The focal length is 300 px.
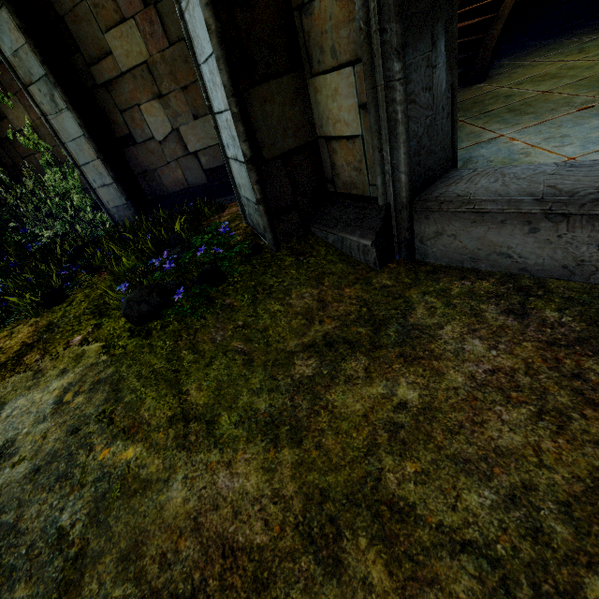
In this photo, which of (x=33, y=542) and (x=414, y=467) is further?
(x=33, y=542)

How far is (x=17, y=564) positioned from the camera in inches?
56.2

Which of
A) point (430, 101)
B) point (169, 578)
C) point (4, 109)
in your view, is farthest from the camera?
point (4, 109)

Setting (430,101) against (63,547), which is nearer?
(63,547)

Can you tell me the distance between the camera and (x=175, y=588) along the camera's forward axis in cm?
125

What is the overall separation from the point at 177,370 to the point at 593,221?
9.03 ft

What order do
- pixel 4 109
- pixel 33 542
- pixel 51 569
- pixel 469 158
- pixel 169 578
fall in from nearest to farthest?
pixel 169 578 < pixel 51 569 < pixel 33 542 < pixel 469 158 < pixel 4 109

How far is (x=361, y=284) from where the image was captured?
100 inches

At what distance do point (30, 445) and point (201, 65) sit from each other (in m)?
3.25

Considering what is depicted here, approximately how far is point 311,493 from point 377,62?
251 cm

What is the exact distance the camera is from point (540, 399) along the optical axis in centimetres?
146

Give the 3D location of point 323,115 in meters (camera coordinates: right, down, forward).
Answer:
(0.21, -1.61, 2.62)

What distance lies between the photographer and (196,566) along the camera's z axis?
1289 millimetres

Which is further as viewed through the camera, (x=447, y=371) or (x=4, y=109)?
(x=4, y=109)

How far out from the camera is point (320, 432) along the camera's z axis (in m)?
1.62

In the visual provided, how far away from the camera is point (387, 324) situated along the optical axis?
6.97ft

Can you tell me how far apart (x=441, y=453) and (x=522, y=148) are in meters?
3.27

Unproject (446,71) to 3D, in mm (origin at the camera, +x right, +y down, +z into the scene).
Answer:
(1070, -1654, 2174)

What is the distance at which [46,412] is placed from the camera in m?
2.12

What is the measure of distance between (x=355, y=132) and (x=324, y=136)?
0.41 meters

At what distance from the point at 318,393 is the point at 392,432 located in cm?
47

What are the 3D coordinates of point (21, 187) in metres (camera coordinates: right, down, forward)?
(-5.85, -2.35, 6.30)

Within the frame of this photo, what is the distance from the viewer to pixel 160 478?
1607 millimetres
